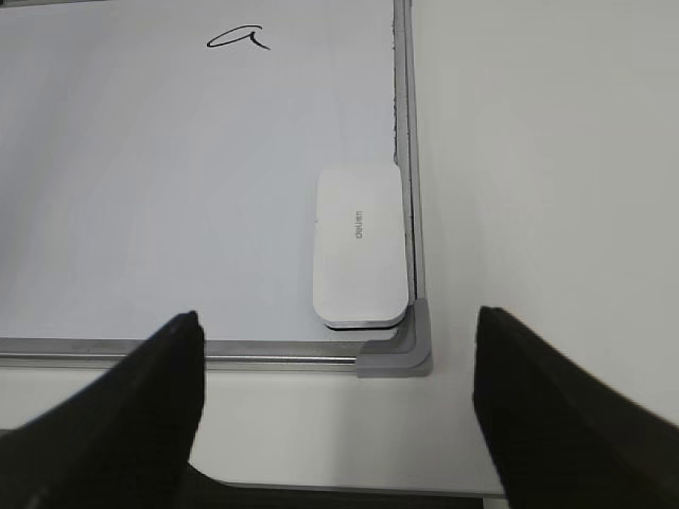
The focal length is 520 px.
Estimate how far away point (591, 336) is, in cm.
34.3
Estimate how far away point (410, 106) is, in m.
0.47
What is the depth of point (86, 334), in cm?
36.9
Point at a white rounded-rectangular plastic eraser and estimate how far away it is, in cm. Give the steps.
Pixel: (359, 246)
Opposite edges: (314, 248), (404, 244)
Size in the image = √((404 − 314)² + (248 − 244)²) = 90 px
Actual size ≈ 6.2 cm
Depth = focal length × actual size / size in the image = 520 × 6.2 / 90 = 35.8 cm
